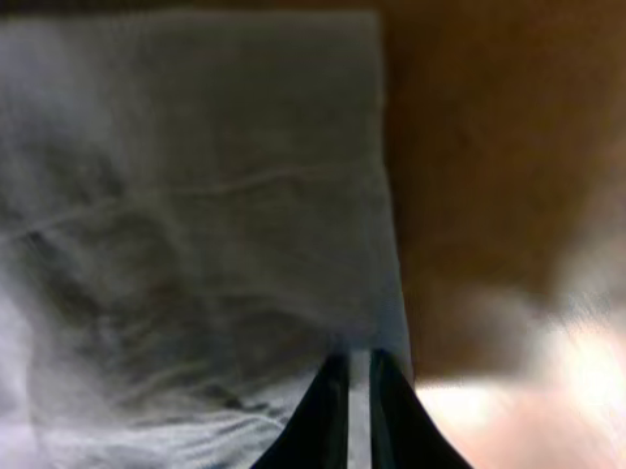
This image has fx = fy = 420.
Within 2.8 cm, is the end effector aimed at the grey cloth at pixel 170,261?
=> no
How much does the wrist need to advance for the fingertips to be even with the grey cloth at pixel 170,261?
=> approximately 12 mm
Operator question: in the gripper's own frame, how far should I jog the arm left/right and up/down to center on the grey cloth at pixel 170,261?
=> 42 mm left / 26 mm up
